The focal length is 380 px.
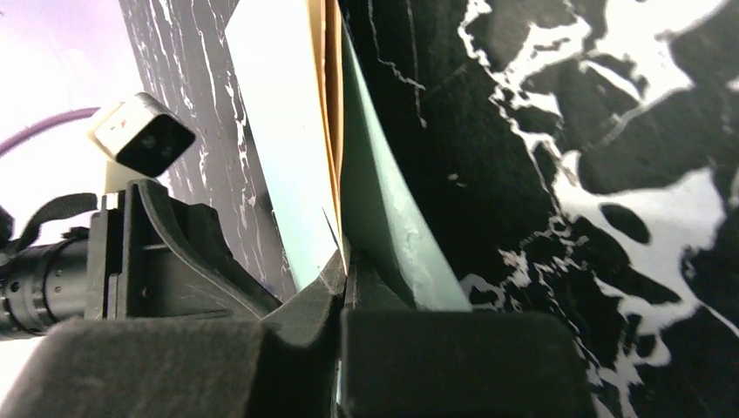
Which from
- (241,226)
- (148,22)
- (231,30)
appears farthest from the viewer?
(148,22)

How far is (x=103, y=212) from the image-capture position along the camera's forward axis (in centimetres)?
20.3

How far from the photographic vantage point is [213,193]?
0.345 metres

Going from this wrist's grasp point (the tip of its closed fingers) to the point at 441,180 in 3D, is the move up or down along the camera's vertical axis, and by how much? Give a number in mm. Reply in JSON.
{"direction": "up", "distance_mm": 27}

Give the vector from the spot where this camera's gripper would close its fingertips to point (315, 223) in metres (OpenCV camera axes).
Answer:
(-0.017, -0.013, 0.024)

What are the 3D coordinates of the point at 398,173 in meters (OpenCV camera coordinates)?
(0.009, -0.012, 0.114)

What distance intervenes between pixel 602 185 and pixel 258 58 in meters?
0.161

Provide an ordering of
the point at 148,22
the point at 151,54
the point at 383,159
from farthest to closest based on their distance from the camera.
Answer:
the point at 151,54
the point at 148,22
the point at 383,159

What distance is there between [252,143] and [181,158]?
250 millimetres

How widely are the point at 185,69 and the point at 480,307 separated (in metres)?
0.306

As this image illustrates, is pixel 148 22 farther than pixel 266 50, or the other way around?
pixel 148 22

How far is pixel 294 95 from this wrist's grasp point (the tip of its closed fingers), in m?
0.071

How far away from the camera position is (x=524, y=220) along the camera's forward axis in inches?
3.51

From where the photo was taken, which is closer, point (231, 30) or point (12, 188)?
point (231, 30)

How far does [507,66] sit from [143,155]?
0.227m

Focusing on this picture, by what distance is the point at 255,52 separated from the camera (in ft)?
0.594

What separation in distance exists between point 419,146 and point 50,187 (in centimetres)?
62.0

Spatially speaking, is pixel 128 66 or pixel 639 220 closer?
pixel 639 220

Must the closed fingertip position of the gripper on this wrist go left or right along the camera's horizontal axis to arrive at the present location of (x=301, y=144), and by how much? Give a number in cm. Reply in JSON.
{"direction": "left", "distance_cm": 2.2}

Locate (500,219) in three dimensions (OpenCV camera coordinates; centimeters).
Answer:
(3.3, 0.2, 9.4)

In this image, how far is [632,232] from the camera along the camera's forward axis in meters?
0.071

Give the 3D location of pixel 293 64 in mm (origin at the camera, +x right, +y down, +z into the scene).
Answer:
(-31, -59, 151)

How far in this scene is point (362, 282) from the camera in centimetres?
10.3

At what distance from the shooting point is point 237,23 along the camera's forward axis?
0.628ft

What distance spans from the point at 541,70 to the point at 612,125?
18 mm

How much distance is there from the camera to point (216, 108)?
0.265m

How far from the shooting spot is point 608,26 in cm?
6.5
